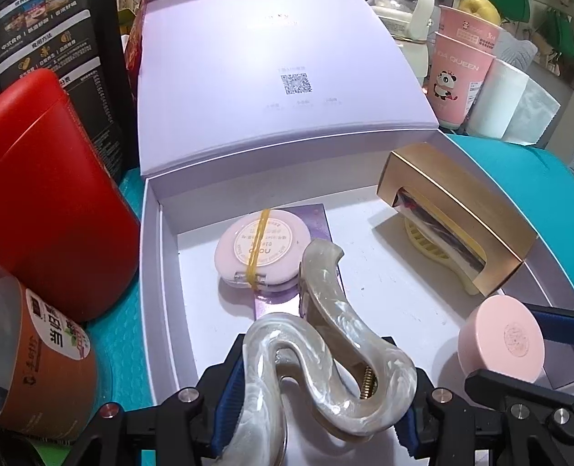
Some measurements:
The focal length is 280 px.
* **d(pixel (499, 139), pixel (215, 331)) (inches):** 17.2
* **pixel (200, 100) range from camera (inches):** 6.6
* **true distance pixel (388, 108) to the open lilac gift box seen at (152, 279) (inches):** 7.6
